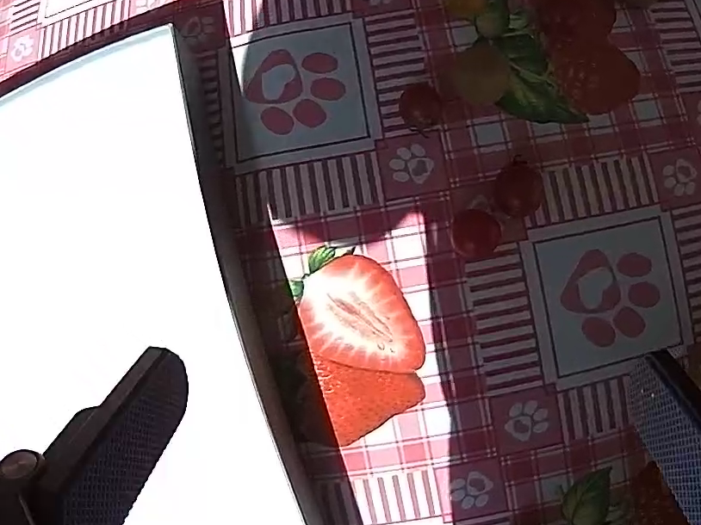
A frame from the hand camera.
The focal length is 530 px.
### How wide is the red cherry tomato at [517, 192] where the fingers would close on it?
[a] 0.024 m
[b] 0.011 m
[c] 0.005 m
a

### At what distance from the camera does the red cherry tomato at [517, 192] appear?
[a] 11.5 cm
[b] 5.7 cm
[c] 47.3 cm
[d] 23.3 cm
d

